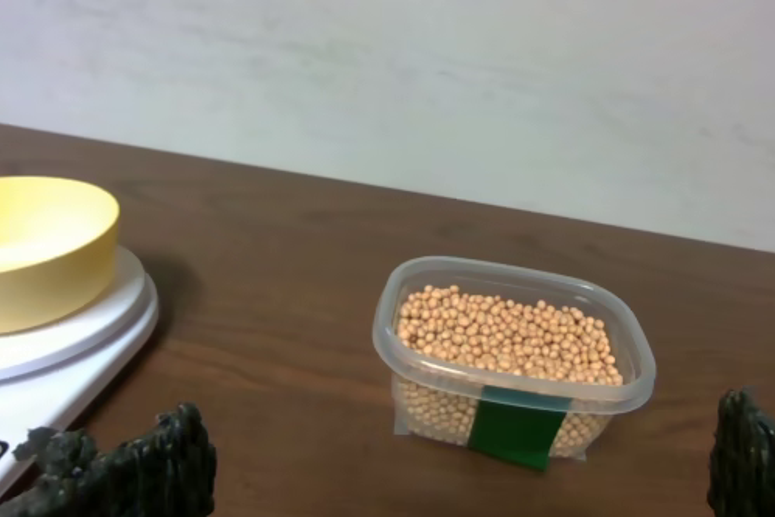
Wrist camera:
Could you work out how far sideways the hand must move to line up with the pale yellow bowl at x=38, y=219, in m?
0.264 meters to the left
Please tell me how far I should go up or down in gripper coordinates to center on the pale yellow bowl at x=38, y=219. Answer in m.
0.027 meters down
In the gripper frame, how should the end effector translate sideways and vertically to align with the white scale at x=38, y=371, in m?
0.224 meters to the left, 0.087 meters down
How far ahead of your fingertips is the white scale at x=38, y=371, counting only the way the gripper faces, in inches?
5.9 inches
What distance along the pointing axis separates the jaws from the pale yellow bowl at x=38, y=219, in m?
0.229 meters
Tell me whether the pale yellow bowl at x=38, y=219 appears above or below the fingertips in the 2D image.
above
